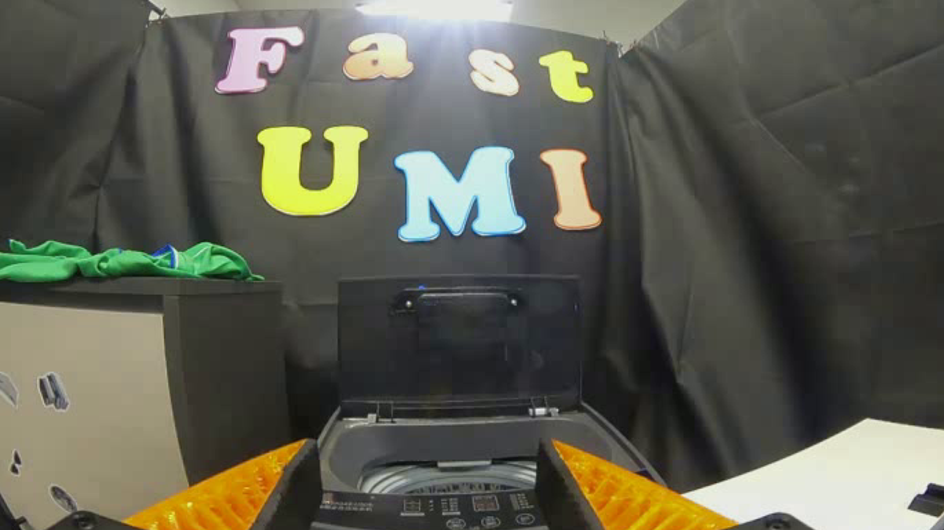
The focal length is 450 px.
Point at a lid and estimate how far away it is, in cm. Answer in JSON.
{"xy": [458, 342], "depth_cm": 62.9}
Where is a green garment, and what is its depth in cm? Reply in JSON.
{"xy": [157, 266], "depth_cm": 33.5}
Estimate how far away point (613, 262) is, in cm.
127.8
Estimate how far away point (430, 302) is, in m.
0.63
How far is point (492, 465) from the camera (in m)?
0.58
